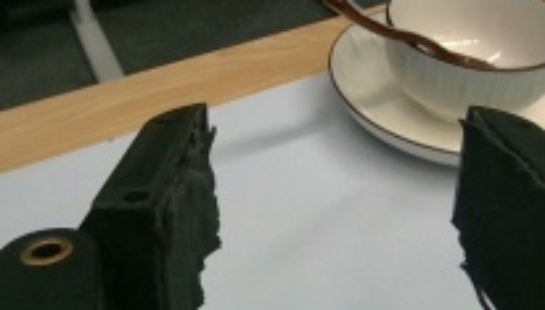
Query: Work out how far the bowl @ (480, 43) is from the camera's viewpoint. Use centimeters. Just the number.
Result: 39.5
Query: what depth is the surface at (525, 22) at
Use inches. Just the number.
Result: 14.8
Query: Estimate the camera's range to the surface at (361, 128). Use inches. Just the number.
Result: 15.2
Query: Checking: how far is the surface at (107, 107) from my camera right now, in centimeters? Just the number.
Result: 43.9
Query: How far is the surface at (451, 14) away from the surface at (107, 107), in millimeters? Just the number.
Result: 262
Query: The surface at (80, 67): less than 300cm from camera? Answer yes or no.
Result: Yes
